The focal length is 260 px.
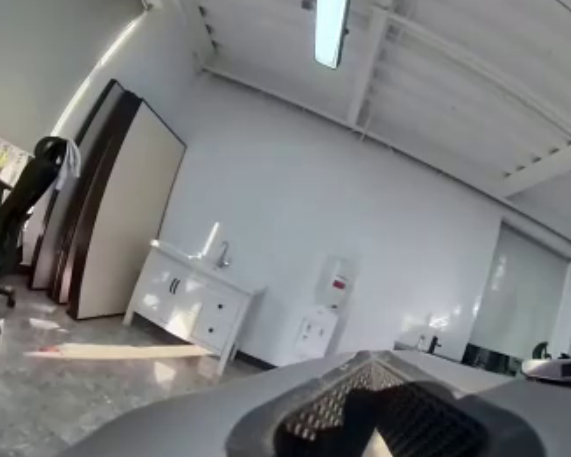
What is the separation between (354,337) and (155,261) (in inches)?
79.61

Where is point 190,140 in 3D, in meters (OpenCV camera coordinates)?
(-1.130, -0.988, 3.072)

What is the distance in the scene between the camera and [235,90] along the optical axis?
3.131 meters

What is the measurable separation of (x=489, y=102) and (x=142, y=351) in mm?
3500

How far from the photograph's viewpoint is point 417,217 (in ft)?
8.736

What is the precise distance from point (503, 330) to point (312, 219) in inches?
109.62

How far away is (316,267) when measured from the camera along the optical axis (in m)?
2.706

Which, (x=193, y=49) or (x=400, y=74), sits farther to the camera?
(x=193, y=49)

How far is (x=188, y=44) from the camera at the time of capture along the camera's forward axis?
8.861 ft

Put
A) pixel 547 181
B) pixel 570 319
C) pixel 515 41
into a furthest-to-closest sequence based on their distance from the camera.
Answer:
pixel 570 319 > pixel 547 181 > pixel 515 41

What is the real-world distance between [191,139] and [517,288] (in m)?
4.468

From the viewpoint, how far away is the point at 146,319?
2.609m

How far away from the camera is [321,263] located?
270.5 centimetres

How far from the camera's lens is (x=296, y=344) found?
7.166 ft

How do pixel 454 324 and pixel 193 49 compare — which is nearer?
pixel 454 324

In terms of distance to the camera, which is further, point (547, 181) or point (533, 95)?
point (547, 181)

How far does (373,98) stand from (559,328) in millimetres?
4073

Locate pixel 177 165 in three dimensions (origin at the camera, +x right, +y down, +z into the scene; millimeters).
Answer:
(-1213, -682, 2982)

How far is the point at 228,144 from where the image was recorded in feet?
9.901

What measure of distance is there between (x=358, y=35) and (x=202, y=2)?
1.670 metres

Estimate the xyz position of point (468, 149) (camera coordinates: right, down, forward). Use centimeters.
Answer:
(190.6, -87.8, 229.3)

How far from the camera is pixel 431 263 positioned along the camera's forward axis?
2567mm

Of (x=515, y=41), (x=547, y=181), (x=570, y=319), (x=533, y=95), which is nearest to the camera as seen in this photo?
(x=515, y=41)
